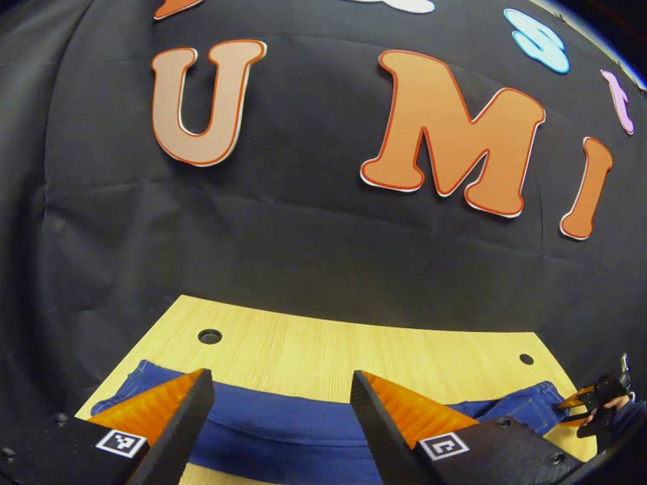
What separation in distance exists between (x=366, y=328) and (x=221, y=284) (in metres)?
0.446

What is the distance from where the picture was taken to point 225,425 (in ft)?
1.194

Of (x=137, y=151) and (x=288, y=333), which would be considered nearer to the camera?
(x=137, y=151)

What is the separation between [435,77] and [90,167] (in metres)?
0.829

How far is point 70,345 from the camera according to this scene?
0.574m

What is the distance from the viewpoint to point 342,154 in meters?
0.518

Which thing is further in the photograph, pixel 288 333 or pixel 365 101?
pixel 288 333

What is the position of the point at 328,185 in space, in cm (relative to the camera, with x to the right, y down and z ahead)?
(1.3, -13.2, 55.3)

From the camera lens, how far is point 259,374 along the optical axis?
0.528 meters

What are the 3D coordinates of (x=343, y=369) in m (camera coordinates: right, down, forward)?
(0.056, 0.337, 0.595)

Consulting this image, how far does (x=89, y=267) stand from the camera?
60.7cm

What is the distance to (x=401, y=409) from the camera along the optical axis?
0.332 feet

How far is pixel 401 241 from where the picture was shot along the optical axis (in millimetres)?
609

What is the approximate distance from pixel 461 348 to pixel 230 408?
0.670 metres

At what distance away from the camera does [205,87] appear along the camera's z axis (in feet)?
1.487

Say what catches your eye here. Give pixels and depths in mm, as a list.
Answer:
- jeans (285, 435): 372 mm
- counter (337, 348): 671 mm

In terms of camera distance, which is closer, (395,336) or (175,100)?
(175,100)

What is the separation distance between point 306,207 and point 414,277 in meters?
0.330
